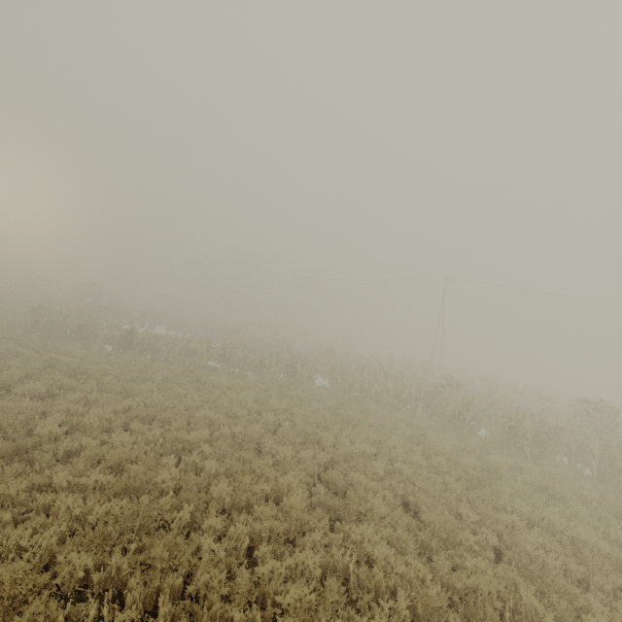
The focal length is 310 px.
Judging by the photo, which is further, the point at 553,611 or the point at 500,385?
the point at 500,385

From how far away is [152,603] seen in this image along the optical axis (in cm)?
428

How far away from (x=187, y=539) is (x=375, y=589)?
3.27m

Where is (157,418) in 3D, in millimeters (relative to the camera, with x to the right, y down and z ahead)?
(-4949, 3472, 10055)

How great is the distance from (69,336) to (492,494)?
23244mm

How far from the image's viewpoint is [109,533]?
5113 mm

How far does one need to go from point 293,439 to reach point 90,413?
5924 mm

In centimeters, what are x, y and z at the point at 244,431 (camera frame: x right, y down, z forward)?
(-205, 370, 959)

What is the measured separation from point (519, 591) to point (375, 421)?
8.02 metres

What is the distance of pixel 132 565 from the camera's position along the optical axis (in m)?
4.62

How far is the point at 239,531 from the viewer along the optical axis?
5613 mm

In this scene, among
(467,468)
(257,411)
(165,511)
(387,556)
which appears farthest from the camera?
(257,411)

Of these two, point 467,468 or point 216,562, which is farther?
point 467,468

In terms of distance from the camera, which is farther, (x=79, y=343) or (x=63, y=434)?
(x=79, y=343)

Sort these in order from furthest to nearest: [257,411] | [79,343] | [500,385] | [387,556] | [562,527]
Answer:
1. [500,385]
2. [79,343]
3. [257,411]
4. [562,527]
5. [387,556]

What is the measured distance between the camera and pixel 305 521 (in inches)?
240

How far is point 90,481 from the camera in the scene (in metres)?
6.10

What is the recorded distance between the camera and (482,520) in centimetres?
757

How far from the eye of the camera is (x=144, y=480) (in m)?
6.28

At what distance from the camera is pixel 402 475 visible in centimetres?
892

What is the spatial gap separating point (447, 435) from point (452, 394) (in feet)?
19.6
